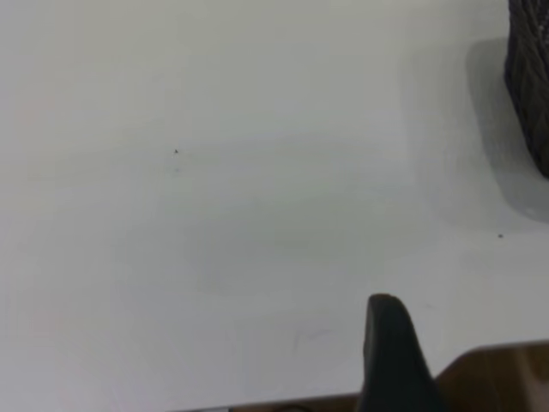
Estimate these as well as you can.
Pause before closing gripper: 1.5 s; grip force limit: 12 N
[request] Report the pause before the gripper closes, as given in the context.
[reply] The pause before the gripper closes is 1.5 s.
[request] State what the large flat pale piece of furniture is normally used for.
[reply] Placing things on and working at
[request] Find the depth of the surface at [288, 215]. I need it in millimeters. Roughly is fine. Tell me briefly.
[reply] Around 463 mm.
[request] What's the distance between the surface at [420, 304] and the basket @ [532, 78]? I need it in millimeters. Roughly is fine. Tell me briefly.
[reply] Straight line: 199 mm.
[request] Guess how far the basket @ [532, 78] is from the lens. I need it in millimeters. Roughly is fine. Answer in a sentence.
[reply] It's 418 mm away.
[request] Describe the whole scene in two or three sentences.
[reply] A pale, mostly empty tabletop with a few small dark specks fills most of the view. A dark, textured object that looks like a woven basket is partly visible at the right edge, casting a soft shadow. A black gripper finger reaches in from the bottom, near a brown area beyond the table's edge.
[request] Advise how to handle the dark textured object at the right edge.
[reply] Bring more of it into view first, then grip it gently so its textured side isn't crushed.
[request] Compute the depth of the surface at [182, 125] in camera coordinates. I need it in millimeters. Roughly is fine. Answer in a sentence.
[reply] The depth is 507 mm.
